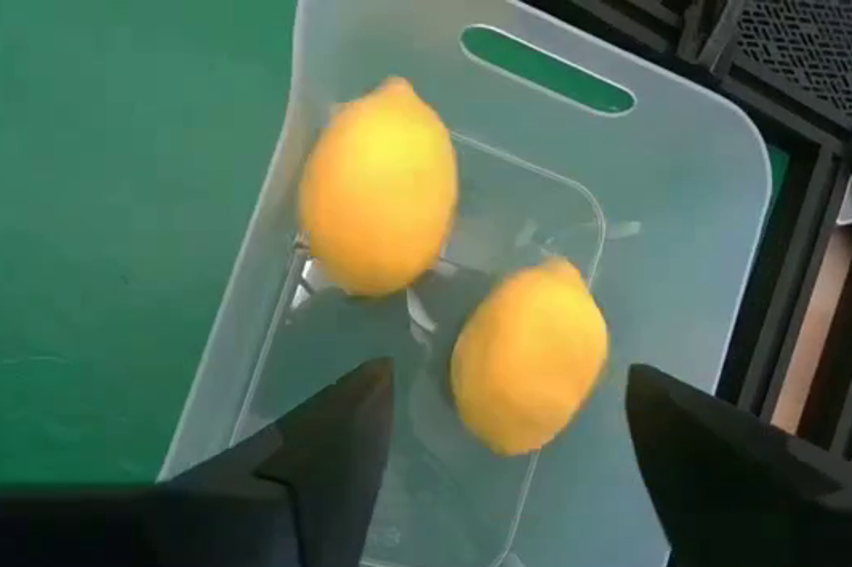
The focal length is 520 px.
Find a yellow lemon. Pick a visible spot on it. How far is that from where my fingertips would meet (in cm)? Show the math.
Where the fingertips would meet: at (517, 379), depth ≈ 10.9 cm
Yellow lemon: at (377, 199), depth ≈ 15.1 cm
Forward = object depth - fingertip depth = 15.1 - 10.9 = 4.2 cm
Right of the fingertips ≈ -3.7 cm
Down from the fingertips ≈ -4.5 cm
Total distance = √(forward² + right² + down²) = √(4.2² + (-3.7)² + (-4.5)²) = 7.2 cm
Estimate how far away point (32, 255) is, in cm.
17.9
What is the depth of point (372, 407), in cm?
8.5
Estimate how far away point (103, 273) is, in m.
0.184
